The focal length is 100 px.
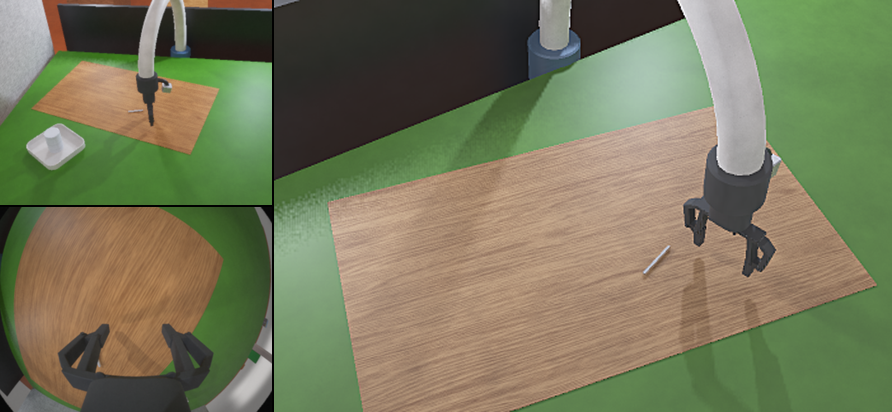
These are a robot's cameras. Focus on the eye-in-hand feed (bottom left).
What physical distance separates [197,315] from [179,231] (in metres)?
0.134

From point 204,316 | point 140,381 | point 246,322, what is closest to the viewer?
point 140,381

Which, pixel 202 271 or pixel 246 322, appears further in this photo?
pixel 246 322

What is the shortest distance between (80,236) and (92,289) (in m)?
0.080

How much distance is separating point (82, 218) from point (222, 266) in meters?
0.249

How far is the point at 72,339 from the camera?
0.442 ft

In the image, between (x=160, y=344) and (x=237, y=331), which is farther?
(x=237, y=331)

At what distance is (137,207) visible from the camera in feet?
0.297

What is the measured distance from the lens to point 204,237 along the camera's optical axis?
108 millimetres

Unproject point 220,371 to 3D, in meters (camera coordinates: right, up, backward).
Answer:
(0.292, -0.216, -0.210)

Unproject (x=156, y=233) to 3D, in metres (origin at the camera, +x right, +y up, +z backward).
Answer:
(0.028, 0.101, -0.105)

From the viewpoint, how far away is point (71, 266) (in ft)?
0.353

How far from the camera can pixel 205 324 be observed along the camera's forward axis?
0.148 metres

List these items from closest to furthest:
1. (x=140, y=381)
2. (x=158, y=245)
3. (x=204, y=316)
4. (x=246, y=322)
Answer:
(x=140, y=381), (x=158, y=245), (x=204, y=316), (x=246, y=322)

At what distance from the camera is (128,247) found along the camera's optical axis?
0.356 feet

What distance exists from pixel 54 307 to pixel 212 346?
313 millimetres

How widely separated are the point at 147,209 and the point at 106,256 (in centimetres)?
9.8

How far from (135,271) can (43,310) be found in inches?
6.44

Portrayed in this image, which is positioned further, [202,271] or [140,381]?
[202,271]

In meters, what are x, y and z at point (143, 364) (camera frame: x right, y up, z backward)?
(0.013, -0.097, -0.156)

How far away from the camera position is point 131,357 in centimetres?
15.0

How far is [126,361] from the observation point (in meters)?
0.152

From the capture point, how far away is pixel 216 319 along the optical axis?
14.8 centimetres
